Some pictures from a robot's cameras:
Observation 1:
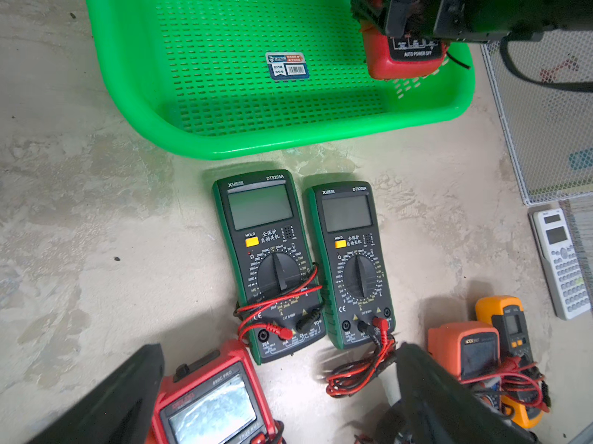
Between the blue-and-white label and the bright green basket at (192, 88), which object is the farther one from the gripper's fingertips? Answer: blue-and-white label
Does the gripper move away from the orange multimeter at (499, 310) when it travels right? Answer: no
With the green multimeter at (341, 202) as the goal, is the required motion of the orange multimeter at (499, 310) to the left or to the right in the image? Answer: left
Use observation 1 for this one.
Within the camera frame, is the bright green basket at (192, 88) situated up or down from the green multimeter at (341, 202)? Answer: up
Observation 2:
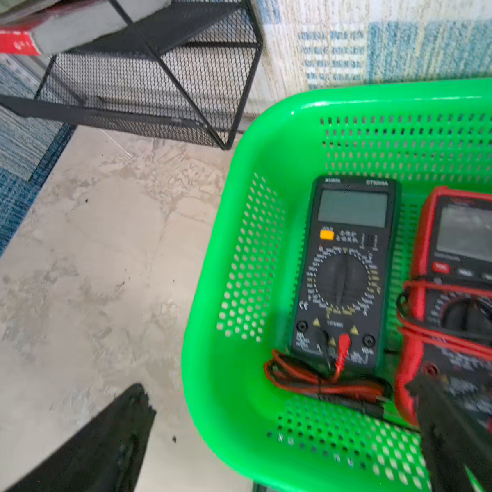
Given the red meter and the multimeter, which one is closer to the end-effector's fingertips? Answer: red meter
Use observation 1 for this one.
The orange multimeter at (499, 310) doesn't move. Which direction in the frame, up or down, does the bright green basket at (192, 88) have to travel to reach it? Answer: down
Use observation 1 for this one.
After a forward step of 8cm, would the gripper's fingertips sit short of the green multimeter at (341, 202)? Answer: yes
